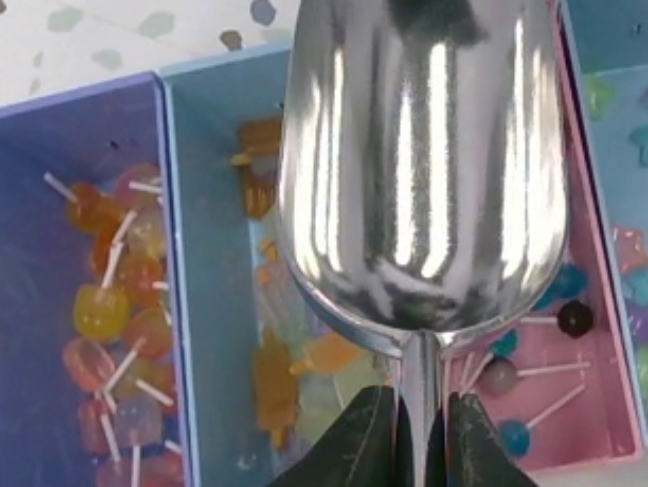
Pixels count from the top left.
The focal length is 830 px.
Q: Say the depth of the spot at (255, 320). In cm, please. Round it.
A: Roughly 36 centimeters
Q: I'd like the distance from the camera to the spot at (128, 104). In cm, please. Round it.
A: Roughly 34 centimeters
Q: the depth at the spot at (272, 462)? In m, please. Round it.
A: Roughly 0.34 meters
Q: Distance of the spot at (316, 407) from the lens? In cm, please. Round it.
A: Roughly 34 centimeters
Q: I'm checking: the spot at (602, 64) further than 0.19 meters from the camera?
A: Yep
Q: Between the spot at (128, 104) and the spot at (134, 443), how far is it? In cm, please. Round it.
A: Roughly 14 centimeters
